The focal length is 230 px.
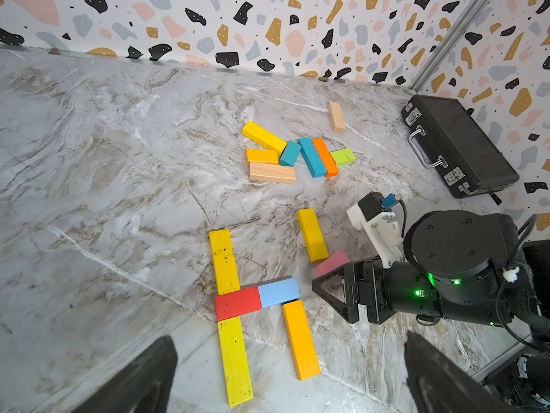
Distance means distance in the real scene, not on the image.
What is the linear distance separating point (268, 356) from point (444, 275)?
23.8cm

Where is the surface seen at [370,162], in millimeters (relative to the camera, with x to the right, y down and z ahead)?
(231, -97, 546)

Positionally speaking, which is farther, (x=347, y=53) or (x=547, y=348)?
(x=347, y=53)

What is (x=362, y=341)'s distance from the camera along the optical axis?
342mm

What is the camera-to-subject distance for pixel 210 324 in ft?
1.010

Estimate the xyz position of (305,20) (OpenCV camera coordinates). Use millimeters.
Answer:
(75, -419, 569)

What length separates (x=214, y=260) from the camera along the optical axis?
1.100ft

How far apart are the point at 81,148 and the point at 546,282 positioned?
0.587 m

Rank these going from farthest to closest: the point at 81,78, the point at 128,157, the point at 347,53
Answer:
the point at 347,53 > the point at 81,78 > the point at 128,157

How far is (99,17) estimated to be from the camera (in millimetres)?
470

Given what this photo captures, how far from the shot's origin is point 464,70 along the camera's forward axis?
0.691 m

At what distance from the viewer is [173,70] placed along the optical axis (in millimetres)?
527

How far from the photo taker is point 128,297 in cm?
30.2

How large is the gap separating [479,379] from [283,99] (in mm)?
647

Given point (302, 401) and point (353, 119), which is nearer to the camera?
point (302, 401)

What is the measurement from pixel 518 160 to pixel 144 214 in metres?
0.900

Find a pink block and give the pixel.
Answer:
[331,263]

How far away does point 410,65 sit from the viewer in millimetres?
760
